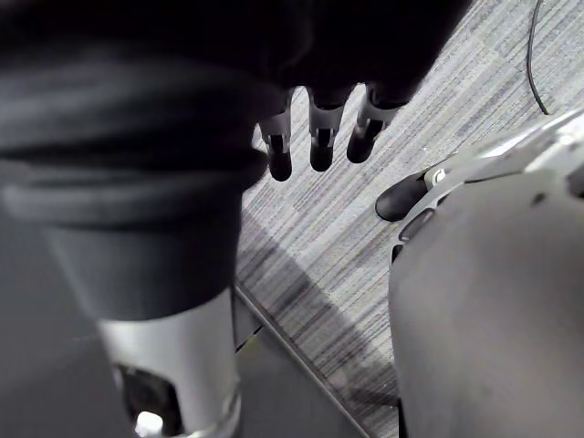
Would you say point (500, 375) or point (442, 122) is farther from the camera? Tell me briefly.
That would be point (442, 122).
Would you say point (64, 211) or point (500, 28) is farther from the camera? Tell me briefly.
That would be point (500, 28).
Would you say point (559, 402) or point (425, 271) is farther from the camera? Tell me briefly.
That would be point (425, 271).
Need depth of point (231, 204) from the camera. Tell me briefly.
Looks like 0.060 m.
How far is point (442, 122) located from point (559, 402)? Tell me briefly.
0.570 m or so.
